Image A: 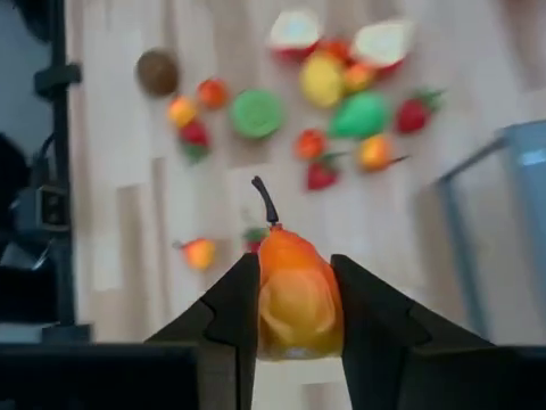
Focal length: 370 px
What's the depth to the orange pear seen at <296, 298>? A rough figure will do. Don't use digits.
Nine centimetres

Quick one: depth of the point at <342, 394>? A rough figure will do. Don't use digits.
Thirty-five centimetres

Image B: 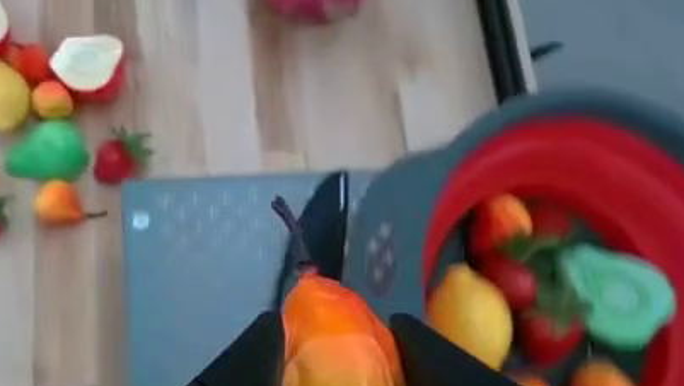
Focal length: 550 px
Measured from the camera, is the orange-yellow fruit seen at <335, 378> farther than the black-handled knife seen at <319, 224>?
No

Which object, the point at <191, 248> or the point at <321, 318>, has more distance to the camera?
The point at <191, 248>

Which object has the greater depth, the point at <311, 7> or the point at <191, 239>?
The point at <311, 7>

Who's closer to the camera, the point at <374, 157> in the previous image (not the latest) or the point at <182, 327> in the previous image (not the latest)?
The point at <182, 327> in the previous image (not the latest)

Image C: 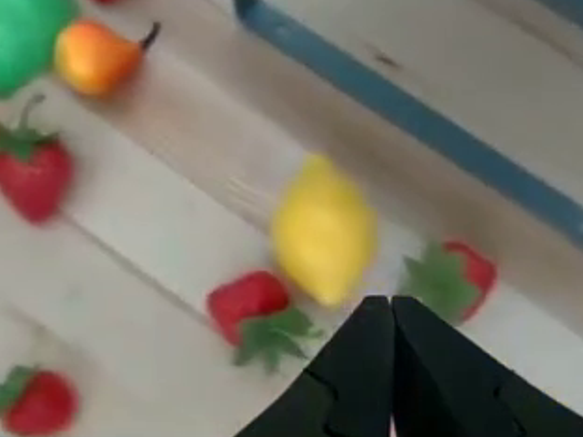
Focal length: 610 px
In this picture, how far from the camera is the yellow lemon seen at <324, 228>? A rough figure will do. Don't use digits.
Twenty-four centimetres

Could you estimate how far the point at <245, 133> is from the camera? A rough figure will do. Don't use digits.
Twenty-eight centimetres

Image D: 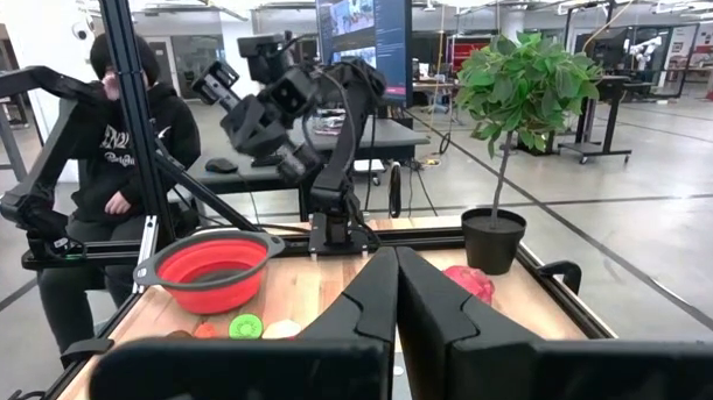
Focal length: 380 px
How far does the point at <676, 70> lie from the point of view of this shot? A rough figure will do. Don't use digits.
Five hundred five centimetres

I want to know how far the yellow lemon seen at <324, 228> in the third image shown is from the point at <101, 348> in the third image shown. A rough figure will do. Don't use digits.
Eleven centimetres

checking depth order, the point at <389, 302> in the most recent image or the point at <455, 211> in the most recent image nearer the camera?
The point at <389, 302> in the most recent image

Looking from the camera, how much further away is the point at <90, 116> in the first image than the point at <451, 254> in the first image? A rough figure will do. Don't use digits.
Six centimetres

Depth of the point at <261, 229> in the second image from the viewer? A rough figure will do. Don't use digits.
Thirty centimetres

